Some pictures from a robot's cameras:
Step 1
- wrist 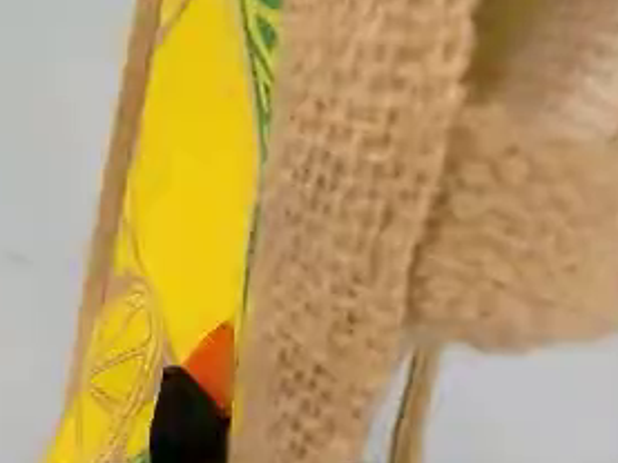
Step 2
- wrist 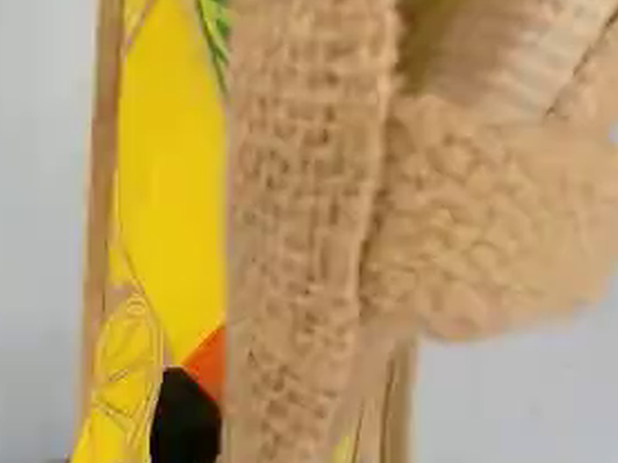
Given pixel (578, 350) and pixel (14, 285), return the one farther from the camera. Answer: Farther: pixel (578, 350)
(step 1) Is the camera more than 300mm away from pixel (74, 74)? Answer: Yes
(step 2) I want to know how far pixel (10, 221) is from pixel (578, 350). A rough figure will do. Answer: Just about 1044mm.
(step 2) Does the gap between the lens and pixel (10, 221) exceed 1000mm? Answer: No
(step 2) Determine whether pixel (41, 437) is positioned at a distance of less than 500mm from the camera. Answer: No
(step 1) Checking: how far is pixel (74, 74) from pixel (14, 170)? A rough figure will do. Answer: Close to 160mm.
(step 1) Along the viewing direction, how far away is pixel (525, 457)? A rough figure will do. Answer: Looks like 782mm.
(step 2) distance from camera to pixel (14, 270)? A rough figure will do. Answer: About 812mm from the camera.
